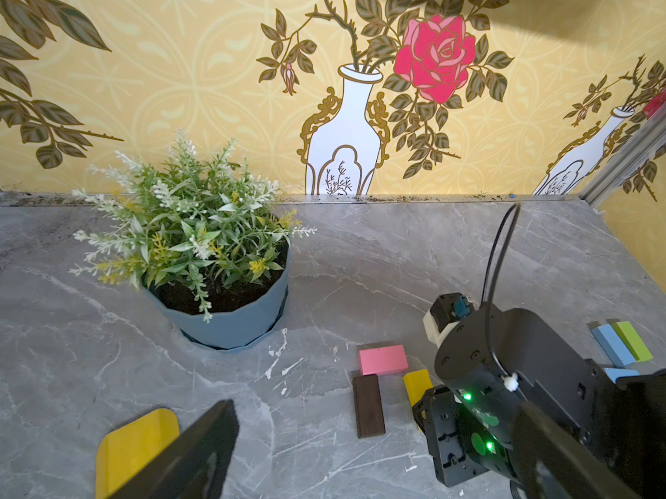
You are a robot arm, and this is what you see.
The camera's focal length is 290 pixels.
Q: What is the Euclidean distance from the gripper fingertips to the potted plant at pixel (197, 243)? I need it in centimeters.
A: Approximately 16.4 cm
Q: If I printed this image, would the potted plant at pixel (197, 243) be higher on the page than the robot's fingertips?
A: Yes
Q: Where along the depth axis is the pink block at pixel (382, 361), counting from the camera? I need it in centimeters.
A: Approximately 36.8 cm
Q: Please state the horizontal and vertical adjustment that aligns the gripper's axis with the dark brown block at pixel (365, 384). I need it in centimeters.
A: 0.4 cm to the left and 20.2 cm down
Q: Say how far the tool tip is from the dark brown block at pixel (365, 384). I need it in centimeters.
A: Approximately 27.1 cm
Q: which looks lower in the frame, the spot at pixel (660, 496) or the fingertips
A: The spot at pixel (660, 496)
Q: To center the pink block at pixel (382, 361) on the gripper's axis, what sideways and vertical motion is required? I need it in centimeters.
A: 1.7 cm to the right and 19.4 cm down
